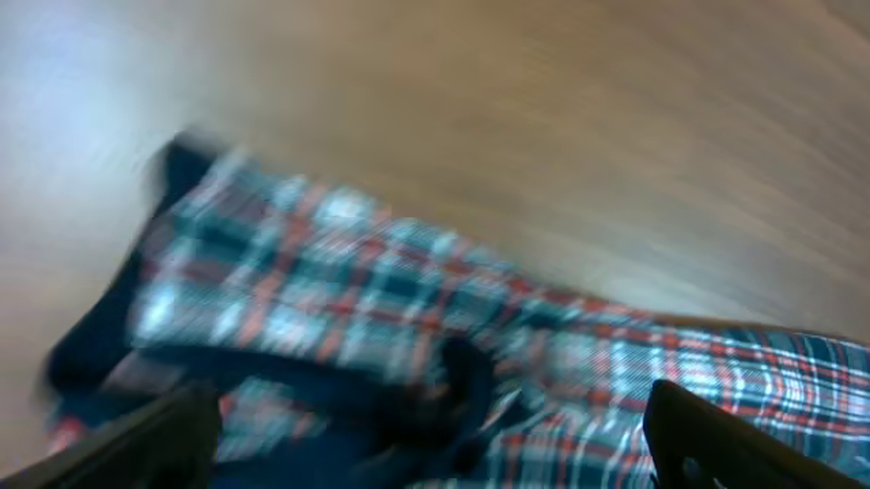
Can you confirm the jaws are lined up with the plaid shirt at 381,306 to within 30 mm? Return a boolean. False
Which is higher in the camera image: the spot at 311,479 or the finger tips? The finger tips
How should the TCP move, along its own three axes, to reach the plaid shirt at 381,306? Left 30 mm, then down 67 mm, then forward 136 mm
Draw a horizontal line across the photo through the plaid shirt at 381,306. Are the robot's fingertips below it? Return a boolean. True
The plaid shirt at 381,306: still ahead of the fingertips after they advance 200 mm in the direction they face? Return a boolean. False
